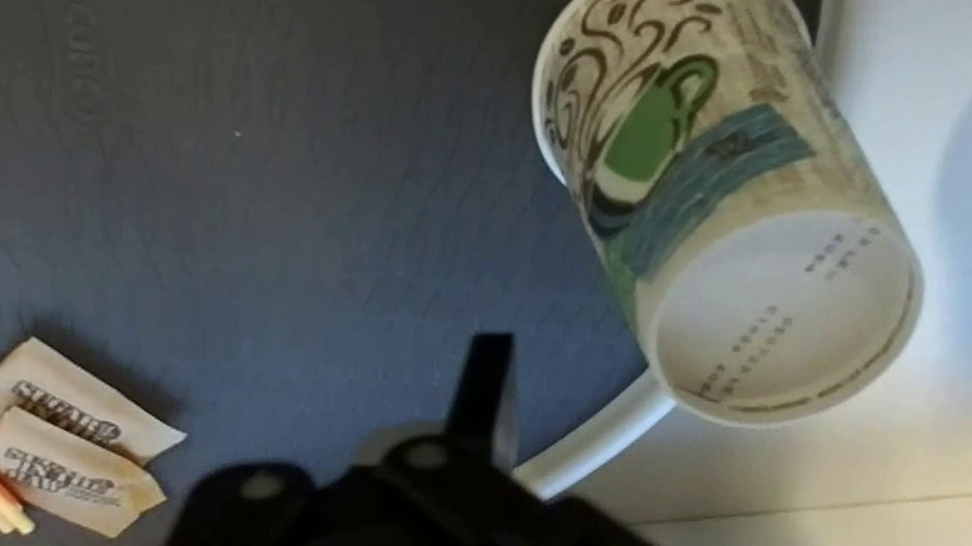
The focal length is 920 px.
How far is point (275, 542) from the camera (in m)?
0.10
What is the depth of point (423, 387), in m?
0.34
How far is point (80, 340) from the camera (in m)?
0.30
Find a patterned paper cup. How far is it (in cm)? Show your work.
Location: (701, 151)
Edge pixels: (596, 248), (847, 128)
Span in the image = √((847 − 596)² + (248 − 128)²) = 278 px
Physical span ≈ 6.4 cm
Depth = focal length × physical span / span in the image = 920 × 6.4 / 278 = 21.2 cm
